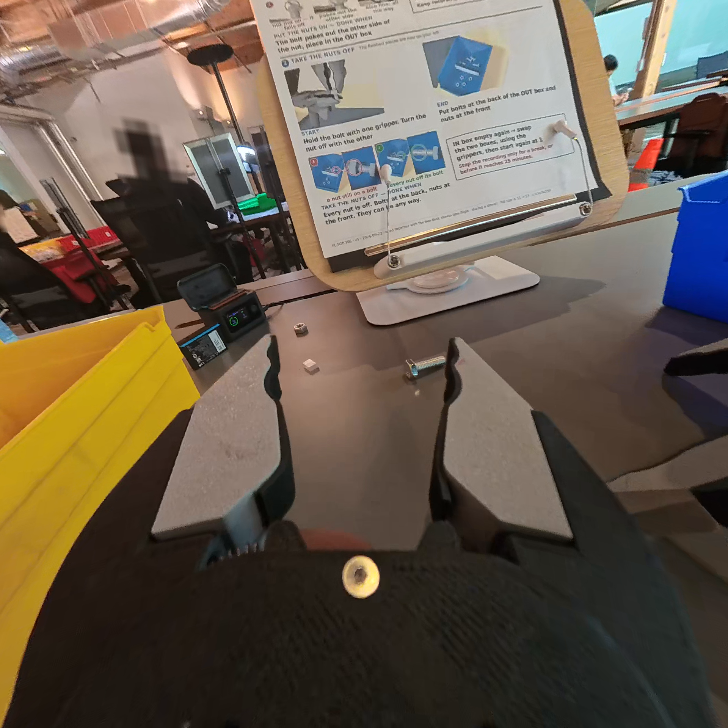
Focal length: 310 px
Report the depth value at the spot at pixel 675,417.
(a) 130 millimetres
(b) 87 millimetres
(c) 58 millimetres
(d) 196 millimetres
(d) 196 millimetres
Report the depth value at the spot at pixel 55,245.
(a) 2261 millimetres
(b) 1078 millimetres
(a) 2261 millimetres
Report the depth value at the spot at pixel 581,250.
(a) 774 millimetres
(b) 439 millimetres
(b) 439 millimetres
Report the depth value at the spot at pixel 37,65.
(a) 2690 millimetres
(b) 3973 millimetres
(b) 3973 millimetres
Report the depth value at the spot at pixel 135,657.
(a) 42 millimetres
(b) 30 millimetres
(a) 42 millimetres
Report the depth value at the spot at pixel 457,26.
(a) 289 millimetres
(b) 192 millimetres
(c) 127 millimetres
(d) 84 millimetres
(a) 289 millimetres
